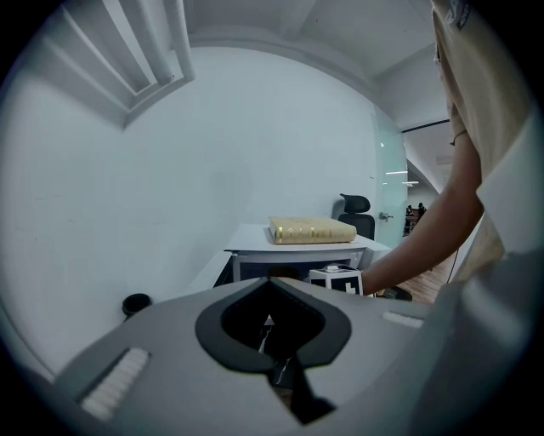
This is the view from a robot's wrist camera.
How much distance separates the camera from the surface at x=207, y=223 in mm?
Answer: 790
How much distance separates the camera from the surface at x=159, y=172 in mm?
Answer: 661
How much distance separates the camera from the surface at x=387, y=170 in mm?
Answer: 1223
How much distance separates the camera from the surface at x=337, y=165 in mm?
Answer: 1017
